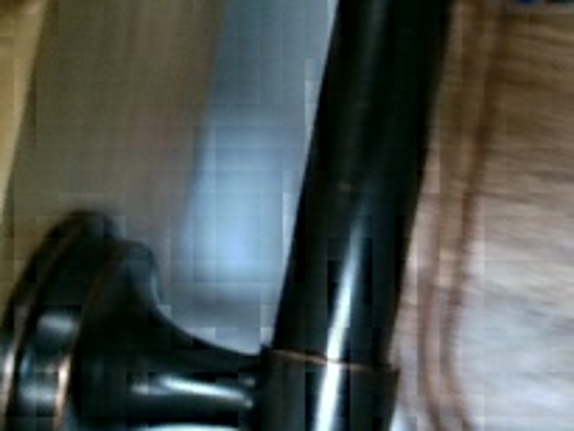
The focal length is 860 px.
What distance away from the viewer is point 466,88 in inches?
8.77

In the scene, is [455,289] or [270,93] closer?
[455,289]

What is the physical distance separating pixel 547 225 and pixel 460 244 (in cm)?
2.3

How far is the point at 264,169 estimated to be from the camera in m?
0.240

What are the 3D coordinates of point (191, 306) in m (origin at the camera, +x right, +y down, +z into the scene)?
(-0.026, 0.025, 0.241)

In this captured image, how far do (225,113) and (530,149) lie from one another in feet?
0.276

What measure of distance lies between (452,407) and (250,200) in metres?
0.078

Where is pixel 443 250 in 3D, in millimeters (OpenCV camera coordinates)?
(40, 9, 220)

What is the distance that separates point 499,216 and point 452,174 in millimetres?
16

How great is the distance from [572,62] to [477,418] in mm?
95

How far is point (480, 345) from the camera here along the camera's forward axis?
0.216m

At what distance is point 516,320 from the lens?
215 millimetres

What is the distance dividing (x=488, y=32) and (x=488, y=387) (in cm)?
9.2

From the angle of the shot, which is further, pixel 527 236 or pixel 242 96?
pixel 242 96

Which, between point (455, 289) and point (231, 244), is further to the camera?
point (231, 244)

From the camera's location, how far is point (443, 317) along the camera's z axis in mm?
219

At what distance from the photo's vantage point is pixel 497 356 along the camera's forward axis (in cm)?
21.5

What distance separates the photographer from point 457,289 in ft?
0.717

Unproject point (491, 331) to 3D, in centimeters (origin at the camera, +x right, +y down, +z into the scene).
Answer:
(5.2, 3.0, 21.6)

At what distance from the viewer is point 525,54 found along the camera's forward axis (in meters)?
0.221

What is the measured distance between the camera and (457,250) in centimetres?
21.9
